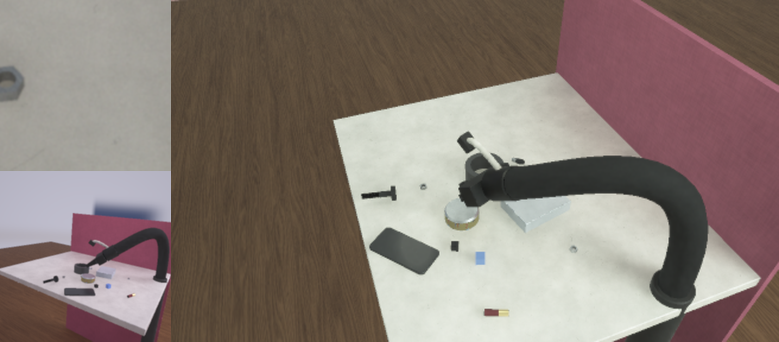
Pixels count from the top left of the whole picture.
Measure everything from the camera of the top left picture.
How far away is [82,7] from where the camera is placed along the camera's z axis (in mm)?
295

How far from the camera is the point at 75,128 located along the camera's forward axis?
0.250m

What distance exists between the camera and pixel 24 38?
280 millimetres

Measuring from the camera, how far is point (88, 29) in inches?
11.29

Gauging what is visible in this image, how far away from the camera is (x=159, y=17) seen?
295mm

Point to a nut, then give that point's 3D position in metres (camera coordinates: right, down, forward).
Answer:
(2,76), at (-0.043, -0.005, 0.260)
